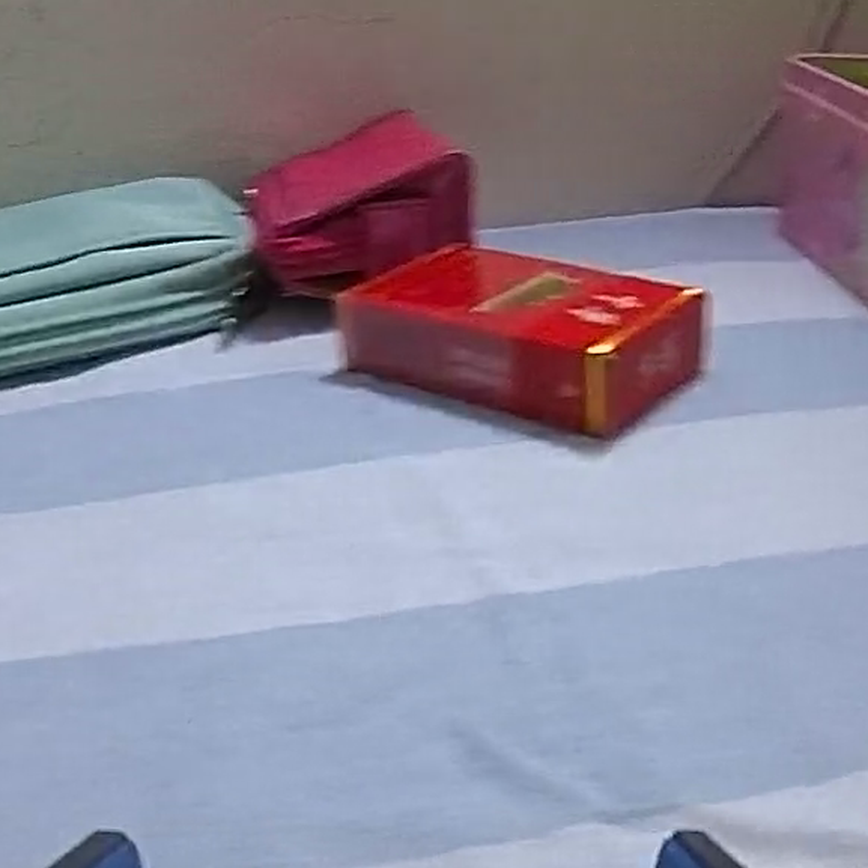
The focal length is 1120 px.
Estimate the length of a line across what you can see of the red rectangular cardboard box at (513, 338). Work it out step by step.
Actual size ≈ 9.8 cm
Endpoints: (334, 305), (700, 373)
Apparent size = √((700 - 334)² + (373 - 305)²) = 372 px
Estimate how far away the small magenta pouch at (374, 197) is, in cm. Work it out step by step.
Actual size ≈ 7.1 cm
Endpoints: (255, 244), (473, 160)
Apparent size = √((473 - 255)² + (244 - 160)²) = 234 px
Depth = focal length · actual size / apparent size = 1120 · 7.1 / 234 = 34.0 cm
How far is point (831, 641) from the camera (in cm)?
18.9
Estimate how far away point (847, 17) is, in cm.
38.9
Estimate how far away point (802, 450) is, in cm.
24.7
